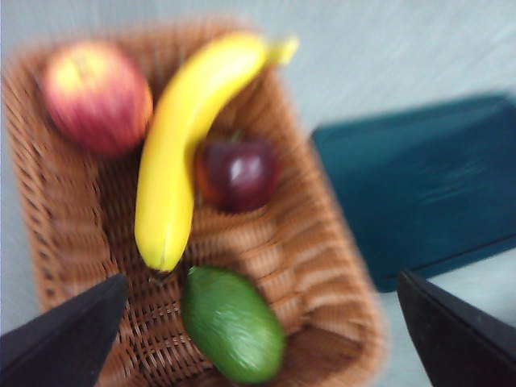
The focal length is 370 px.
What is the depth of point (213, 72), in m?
0.28
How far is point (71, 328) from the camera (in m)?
0.09
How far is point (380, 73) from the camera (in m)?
0.40
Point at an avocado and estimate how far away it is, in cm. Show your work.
Position in the image: (231, 323)
Opposite edges: (197, 347), (263, 300)
Size in pixels = sqrt((263 - 197)**2 + (347 - 300)**2) = 81 px
True size ~ 5.3 cm
Depth = focal length * true size / size in pixels = 370 * 5.3 / 81 = 24.2 cm
